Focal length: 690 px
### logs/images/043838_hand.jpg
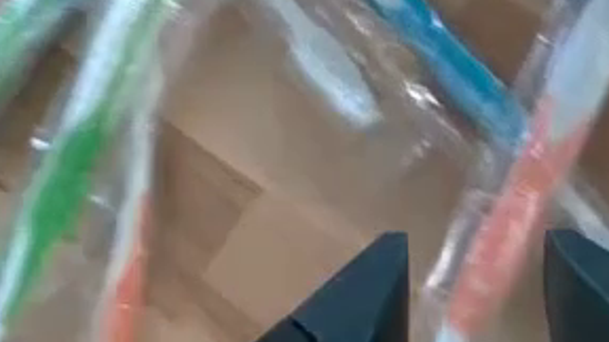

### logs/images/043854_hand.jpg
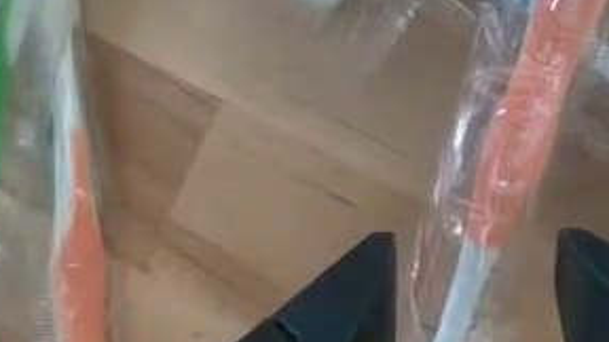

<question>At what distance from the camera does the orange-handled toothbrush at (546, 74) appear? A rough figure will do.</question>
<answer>12 centimetres</answer>
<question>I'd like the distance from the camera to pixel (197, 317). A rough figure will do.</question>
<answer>16 centimetres</answer>
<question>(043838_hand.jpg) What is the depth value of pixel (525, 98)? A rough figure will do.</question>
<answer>17 centimetres</answer>
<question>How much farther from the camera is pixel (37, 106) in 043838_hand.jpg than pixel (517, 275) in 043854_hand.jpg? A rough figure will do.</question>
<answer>8 centimetres</answer>
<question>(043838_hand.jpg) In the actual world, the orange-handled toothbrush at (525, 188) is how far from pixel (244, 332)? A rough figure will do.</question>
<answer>8 centimetres</answer>
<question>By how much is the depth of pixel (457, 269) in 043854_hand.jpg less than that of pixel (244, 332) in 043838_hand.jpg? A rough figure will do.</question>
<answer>6 centimetres</answer>
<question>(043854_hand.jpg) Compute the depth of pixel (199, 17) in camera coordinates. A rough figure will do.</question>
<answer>16 centimetres</answer>
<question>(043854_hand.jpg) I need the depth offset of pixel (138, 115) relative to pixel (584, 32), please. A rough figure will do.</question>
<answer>4 centimetres</answer>
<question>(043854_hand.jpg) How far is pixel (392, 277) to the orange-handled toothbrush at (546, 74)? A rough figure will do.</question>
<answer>5 centimetres</answer>
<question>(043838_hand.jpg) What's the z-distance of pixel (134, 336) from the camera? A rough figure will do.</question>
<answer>19 centimetres</answer>
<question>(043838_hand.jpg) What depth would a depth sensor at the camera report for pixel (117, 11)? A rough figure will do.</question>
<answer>19 centimetres</answer>
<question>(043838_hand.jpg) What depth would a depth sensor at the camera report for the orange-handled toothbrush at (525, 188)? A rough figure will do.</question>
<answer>16 centimetres</answer>
